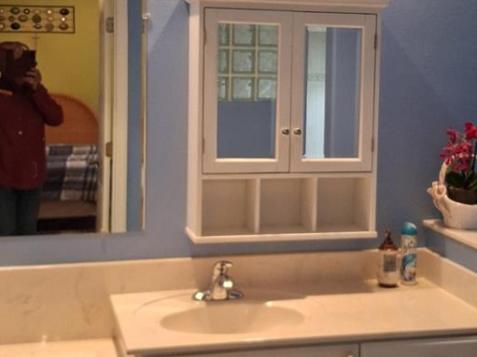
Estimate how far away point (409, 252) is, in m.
2.93
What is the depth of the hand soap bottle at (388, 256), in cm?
291.3
